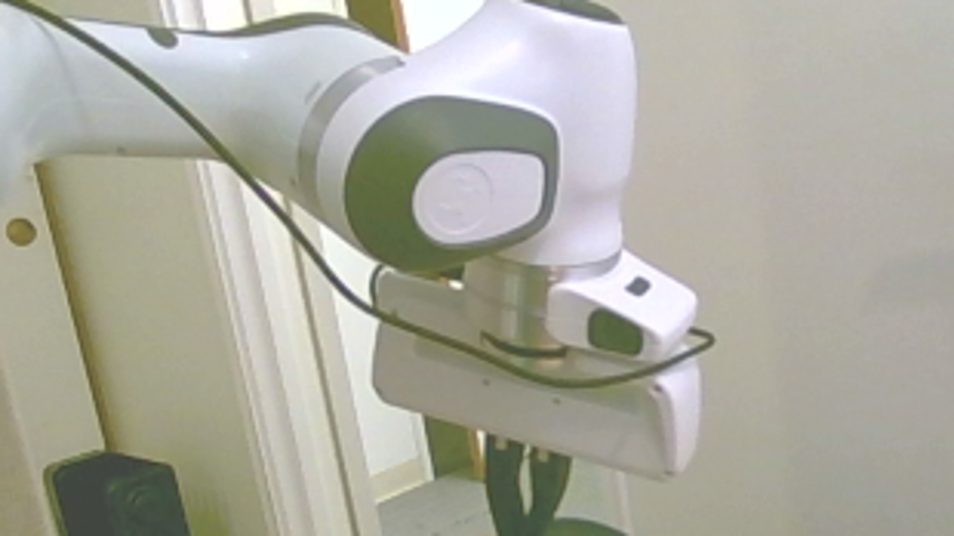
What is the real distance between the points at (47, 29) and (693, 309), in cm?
34.2
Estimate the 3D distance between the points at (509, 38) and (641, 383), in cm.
19.6
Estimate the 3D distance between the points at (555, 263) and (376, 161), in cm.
12.3
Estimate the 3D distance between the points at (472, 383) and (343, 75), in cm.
20.2
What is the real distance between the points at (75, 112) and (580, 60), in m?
0.231
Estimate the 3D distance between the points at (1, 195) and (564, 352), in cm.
29.7
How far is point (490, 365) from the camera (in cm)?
70.0
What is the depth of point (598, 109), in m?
0.603
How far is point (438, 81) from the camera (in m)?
0.555
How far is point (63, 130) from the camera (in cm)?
54.1
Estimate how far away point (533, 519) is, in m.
0.742
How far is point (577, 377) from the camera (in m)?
0.684
